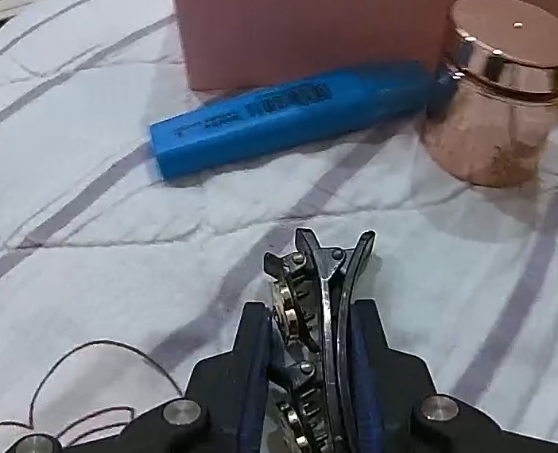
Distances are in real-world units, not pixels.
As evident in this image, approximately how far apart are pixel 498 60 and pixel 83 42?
18.4 centimetres

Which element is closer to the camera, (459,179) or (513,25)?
(513,25)

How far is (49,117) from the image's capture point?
0.578 feet

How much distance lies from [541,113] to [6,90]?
212 mm

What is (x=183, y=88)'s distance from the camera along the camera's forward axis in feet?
0.606

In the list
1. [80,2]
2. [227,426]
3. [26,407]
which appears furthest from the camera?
[80,2]

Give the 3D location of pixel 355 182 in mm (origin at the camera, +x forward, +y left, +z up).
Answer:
(151, -24, 14)

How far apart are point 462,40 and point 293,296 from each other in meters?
0.085

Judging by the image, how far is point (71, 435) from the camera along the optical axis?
103 mm

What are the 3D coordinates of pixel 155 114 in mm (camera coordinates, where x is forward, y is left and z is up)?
(175, 46, 41)

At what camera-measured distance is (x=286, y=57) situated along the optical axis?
176 mm

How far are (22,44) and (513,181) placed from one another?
23.3 cm

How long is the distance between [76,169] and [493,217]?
138 mm

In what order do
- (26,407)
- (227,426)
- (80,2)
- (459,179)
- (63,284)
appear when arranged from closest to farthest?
(227,426), (26,407), (63,284), (459,179), (80,2)

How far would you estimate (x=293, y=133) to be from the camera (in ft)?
0.515

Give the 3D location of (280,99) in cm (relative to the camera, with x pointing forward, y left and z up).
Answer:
(15.8, 0.0, 4.2)

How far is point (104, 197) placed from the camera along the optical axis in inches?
5.92

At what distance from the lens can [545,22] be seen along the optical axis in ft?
0.424

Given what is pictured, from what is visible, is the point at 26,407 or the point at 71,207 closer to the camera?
the point at 26,407

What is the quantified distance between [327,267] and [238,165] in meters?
0.052

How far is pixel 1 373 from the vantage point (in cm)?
11.2

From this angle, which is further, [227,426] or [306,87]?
[306,87]

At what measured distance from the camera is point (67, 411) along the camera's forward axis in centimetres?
10.7
